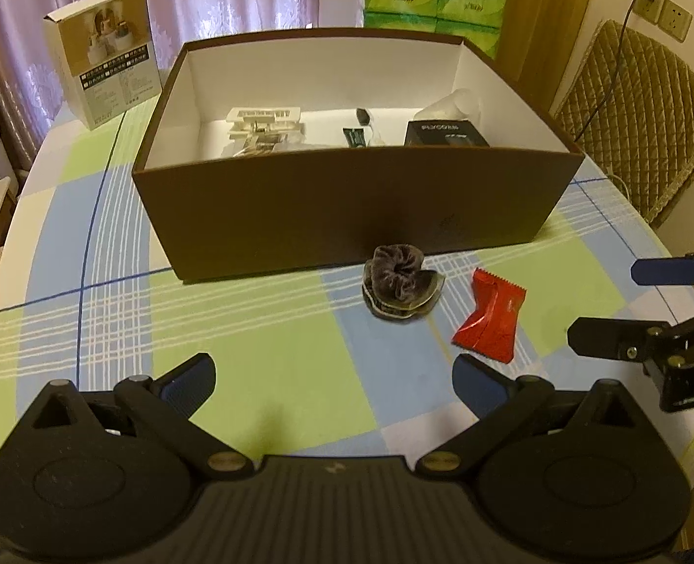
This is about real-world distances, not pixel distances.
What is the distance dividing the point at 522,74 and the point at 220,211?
0.96 metres

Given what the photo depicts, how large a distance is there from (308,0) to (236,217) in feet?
4.38

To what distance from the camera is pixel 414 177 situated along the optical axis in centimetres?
23.3

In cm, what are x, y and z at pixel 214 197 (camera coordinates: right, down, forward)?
(-8.2, -5.2, 21.4)

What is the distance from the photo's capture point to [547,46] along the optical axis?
2.411 ft

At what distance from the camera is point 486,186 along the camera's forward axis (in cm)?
25.4

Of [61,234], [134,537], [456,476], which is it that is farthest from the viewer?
[61,234]

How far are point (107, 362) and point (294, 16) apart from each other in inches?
55.24

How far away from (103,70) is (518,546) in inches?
22.49

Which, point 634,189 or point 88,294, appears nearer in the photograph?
point 88,294

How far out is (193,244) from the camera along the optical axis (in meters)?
0.25

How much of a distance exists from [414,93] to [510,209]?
9.74 inches

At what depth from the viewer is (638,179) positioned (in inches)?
26.26

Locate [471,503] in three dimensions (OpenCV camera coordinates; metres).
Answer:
(0.021, 0.037, 0.050)

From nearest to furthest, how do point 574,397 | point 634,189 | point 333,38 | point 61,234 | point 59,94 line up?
point 574,397
point 61,234
point 333,38
point 634,189
point 59,94

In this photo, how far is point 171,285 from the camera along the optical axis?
0.28 meters

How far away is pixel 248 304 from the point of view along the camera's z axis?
282 millimetres

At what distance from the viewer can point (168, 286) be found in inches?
11.15

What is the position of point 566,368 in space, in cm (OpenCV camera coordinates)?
(19.0, 7.6, 26.8)

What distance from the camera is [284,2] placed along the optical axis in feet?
3.49

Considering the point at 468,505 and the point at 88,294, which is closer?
the point at 468,505

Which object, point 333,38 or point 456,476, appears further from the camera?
point 333,38

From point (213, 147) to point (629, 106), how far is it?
939 millimetres
